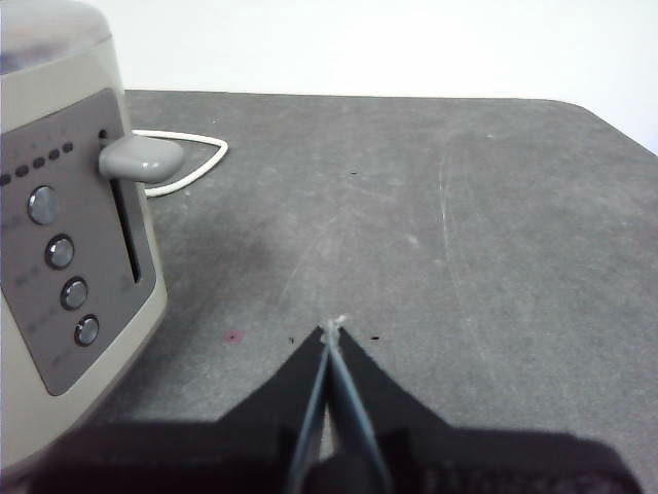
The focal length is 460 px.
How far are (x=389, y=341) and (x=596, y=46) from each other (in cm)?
63.3

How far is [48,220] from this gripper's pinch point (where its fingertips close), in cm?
11.9

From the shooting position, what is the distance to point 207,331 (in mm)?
292

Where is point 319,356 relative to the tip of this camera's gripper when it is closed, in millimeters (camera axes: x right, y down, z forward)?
(-4, 0, -26)

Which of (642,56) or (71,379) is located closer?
(71,379)

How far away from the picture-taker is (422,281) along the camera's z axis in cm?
34.1

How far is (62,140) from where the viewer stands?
173 mm

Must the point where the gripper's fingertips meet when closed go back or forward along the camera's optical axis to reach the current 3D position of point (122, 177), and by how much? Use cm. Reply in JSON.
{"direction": "forward", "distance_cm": 6.0}

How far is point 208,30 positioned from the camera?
0.671m

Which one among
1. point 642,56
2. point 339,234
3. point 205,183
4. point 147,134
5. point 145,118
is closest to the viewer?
point 339,234

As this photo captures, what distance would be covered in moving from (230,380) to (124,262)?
0.088 metres

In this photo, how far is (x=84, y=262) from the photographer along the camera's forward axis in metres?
0.194

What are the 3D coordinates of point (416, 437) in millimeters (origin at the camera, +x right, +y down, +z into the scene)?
(10, 24, 57)

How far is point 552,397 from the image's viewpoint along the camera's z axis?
0.851 feet

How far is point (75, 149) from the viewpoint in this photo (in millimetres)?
180

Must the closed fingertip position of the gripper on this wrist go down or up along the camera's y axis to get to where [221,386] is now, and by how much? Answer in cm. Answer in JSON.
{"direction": "down", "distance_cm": 5.2}

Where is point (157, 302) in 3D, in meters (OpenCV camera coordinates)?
(-0.100, 0.031, 0.258)

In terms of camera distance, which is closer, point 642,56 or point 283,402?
point 283,402

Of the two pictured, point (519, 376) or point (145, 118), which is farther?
point (145, 118)

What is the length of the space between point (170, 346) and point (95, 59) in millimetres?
165

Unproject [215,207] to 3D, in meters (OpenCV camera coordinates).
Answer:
(-0.110, -0.035, 0.419)

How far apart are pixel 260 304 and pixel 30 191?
0.564ft

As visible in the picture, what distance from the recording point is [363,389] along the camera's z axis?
0.304ft

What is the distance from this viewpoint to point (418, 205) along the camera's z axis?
17.19 inches

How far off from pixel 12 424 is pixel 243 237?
222 mm

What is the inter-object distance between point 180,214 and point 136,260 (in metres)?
0.181

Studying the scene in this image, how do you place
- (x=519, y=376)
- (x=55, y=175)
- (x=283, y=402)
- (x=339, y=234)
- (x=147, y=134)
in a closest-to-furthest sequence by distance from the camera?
(x=283, y=402), (x=55, y=175), (x=519, y=376), (x=339, y=234), (x=147, y=134)
